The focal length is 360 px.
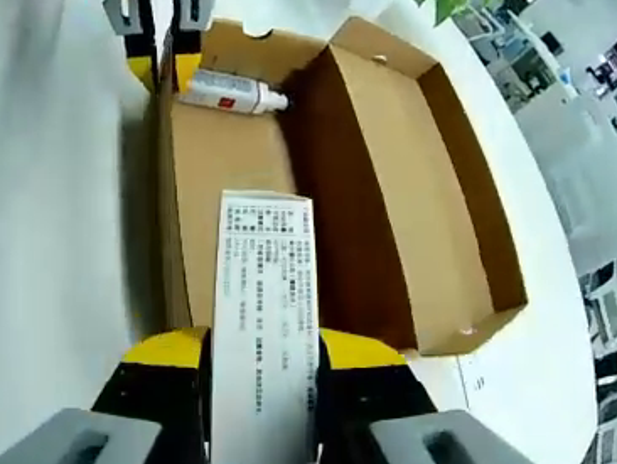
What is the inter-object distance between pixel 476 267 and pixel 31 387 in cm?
40.2

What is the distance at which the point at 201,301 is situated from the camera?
26.8cm

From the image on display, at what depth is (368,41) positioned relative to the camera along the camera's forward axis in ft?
1.095

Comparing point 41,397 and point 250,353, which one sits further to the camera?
point 41,397

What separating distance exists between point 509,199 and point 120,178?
671 mm

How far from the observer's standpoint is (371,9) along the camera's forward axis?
1.913 feet

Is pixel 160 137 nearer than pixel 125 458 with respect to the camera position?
No

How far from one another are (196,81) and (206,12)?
0.088 metres

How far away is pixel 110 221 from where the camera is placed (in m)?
0.244

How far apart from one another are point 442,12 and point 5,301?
731mm

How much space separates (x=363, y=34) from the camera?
32.3 centimetres

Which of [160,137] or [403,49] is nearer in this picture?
[160,137]

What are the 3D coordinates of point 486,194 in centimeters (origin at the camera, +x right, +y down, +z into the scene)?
(20.0, -3.3, 36.2)

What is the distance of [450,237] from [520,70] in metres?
3.630

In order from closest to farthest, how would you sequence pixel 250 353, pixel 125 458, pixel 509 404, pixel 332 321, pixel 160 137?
pixel 125 458 < pixel 250 353 < pixel 160 137 < pixel 332 321 < pixel 509 404

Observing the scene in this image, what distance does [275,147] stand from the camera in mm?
357

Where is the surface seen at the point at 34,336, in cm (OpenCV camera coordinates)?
(-18.3, 8.3, 18.7)

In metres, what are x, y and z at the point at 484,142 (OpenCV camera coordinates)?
(0.373, -0.167, 0.662)

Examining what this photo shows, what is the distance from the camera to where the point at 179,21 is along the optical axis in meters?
0.220

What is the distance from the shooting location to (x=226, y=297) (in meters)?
0.091

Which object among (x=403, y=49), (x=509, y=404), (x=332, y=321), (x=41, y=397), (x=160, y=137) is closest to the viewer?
(x=41, y=397)

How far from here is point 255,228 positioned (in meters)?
0.098

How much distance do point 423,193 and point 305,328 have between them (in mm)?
257
